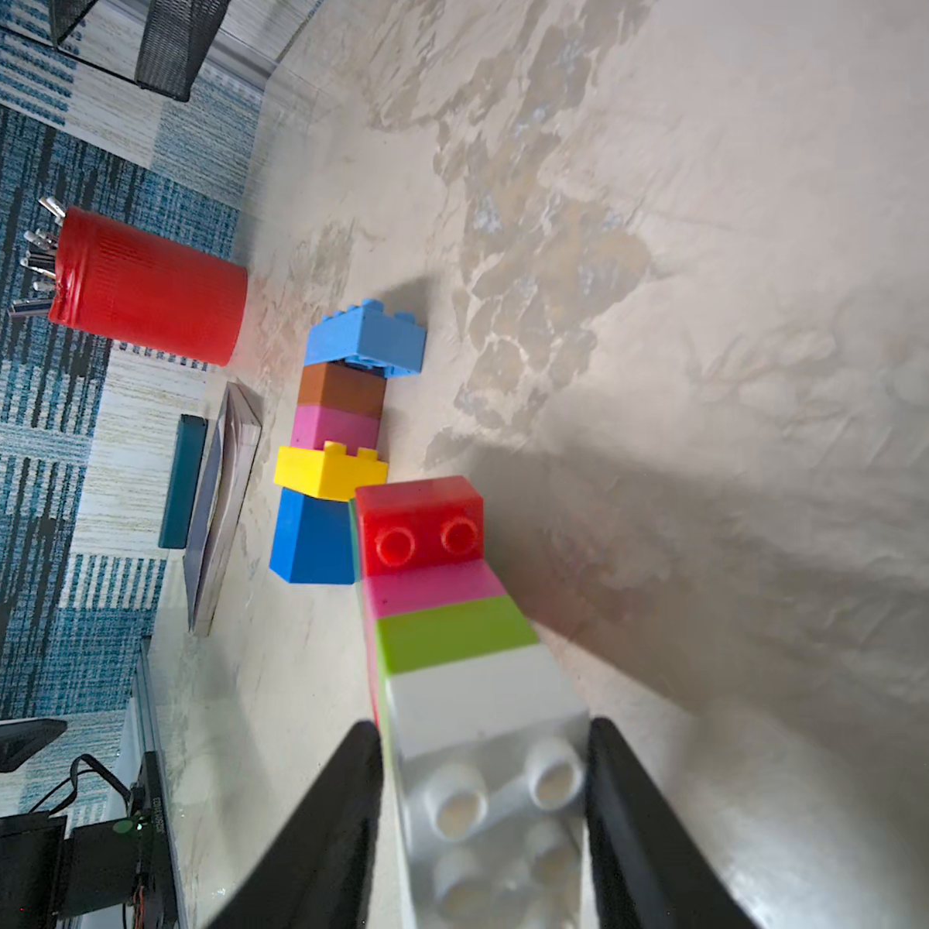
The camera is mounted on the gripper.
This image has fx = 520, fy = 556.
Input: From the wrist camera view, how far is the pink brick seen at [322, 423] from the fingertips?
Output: around 7 inches
